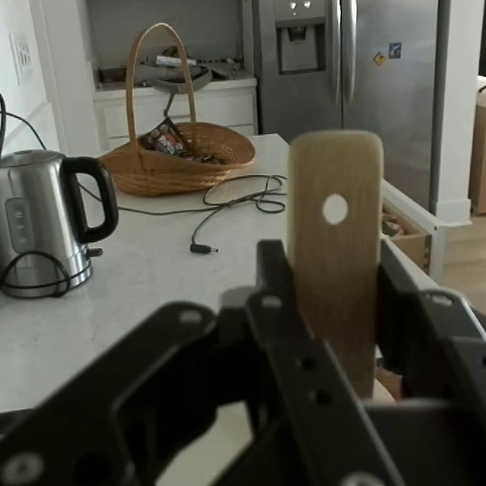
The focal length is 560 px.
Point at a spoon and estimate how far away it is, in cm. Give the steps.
Pixel: (336, 268)
Edges: (287, 261), (378, 265)
Span in the image = sqrt((378 - 287)^2 + (265 - 261)^2) = 91 px
Real span ≈ 2.3 cm
Depth = focal length * real span / span in the image = 560 * 2.3 / 91 = 14.2 cm
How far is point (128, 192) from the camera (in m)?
1.175
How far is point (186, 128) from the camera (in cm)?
134.2
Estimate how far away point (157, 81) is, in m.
2.711
